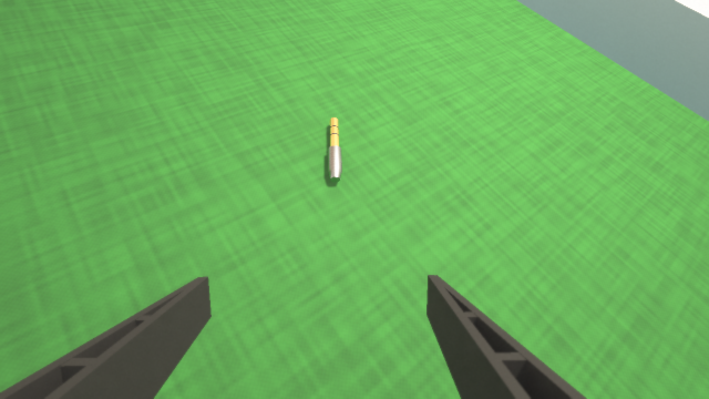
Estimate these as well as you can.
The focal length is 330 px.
Estimate the camera's range to the plug at (335, 152). -> 22.2 cm.
Estimate the camera's range to the spot at pixel (281, 156). -> 22.4 cm.
Estimate the camera's range to the spot at pixel (17, 212). -> 17.3 cm.
Estimate the camera's range to the spot at pixel (566, 88). -> 33.7 cm.
Estimate the camera's range to the spot at pixel (382, 140). -> 24.9 cm.
